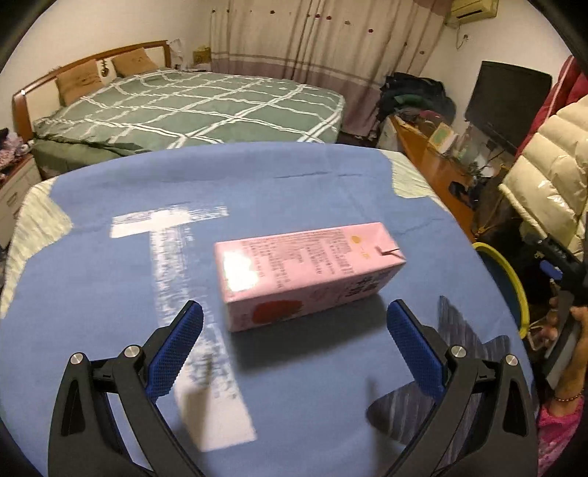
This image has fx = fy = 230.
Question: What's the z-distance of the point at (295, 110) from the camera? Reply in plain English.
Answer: Estimated at 1.039 meters.

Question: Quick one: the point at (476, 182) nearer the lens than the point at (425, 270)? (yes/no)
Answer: no

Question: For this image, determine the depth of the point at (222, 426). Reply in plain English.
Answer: About 0.096 meters.

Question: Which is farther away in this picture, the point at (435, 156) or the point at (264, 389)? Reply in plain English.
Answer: The point at (435, 156) is deeper.

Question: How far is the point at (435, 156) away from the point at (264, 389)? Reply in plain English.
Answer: About 1.496 meters apart.

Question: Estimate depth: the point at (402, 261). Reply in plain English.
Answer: About 0.143 meters from the camera.

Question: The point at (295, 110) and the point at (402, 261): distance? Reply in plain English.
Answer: Roughly 1.140 meters.

